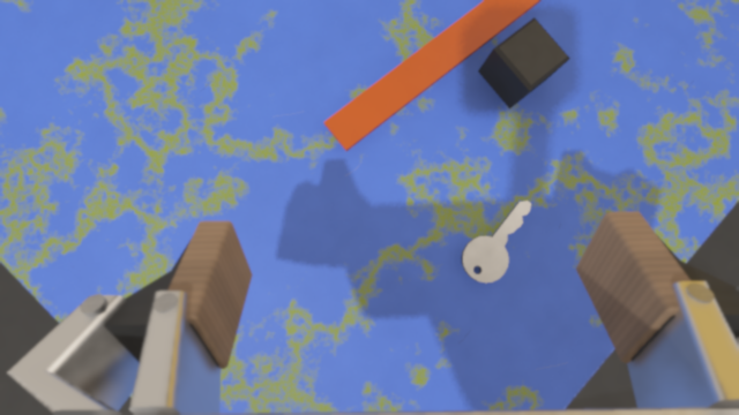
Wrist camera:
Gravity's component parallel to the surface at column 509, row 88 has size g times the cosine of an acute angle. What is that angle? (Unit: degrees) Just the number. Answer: 0
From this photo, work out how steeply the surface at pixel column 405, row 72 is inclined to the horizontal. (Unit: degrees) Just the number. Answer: 0
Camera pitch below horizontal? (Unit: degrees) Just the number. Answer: 83
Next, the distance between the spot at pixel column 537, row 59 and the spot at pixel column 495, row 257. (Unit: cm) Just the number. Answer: 9
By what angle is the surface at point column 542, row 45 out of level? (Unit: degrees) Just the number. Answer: 0
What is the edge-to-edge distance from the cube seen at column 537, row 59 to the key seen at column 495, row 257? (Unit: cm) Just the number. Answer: 5
